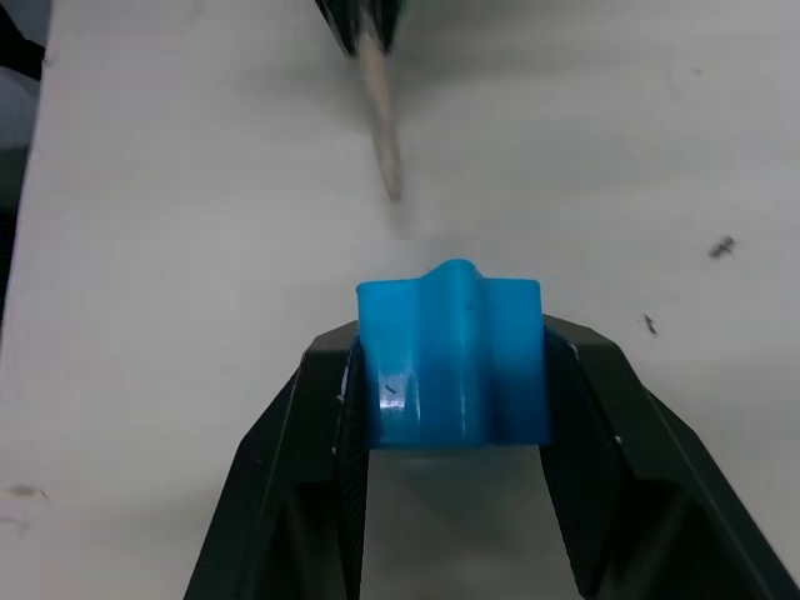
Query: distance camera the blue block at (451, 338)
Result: about 7.7 cm
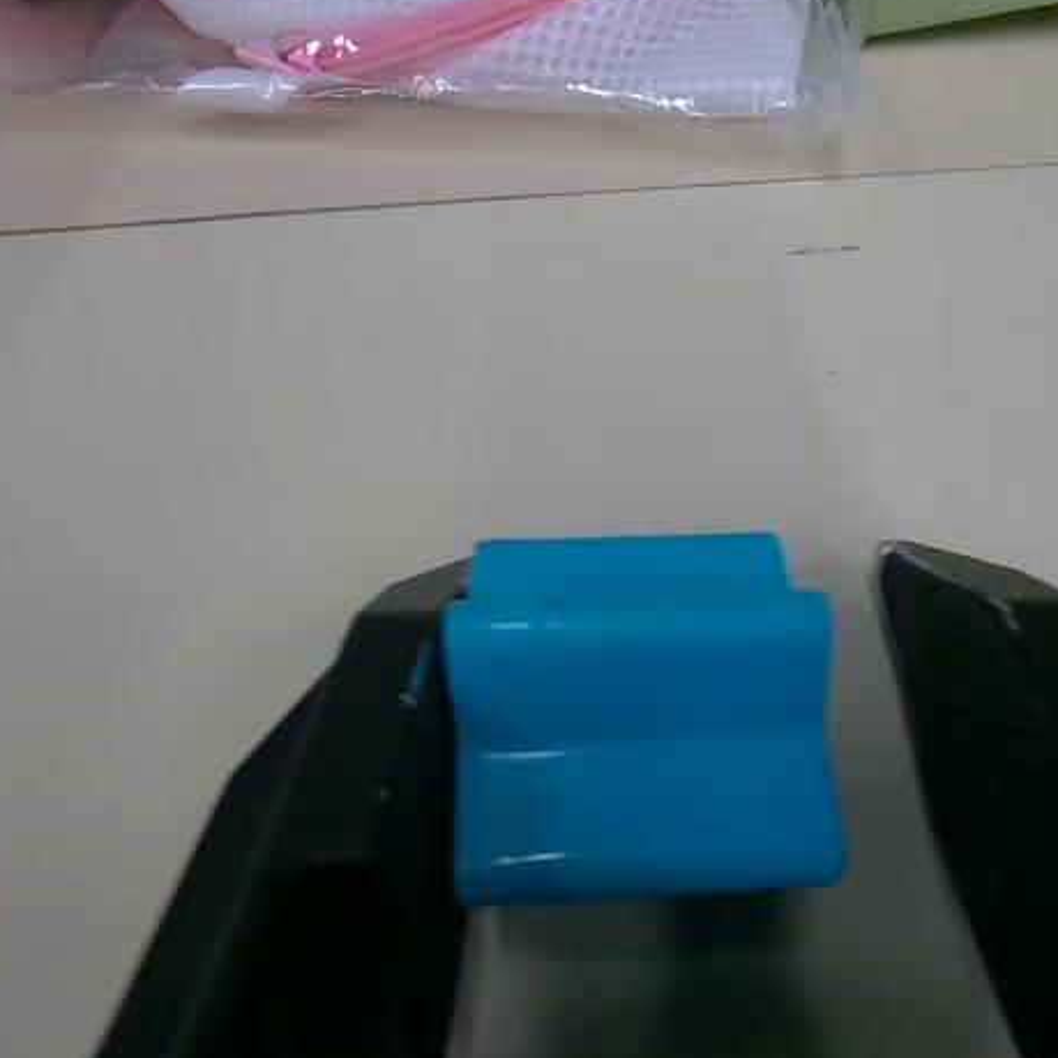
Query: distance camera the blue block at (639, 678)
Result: about 7.4 cm
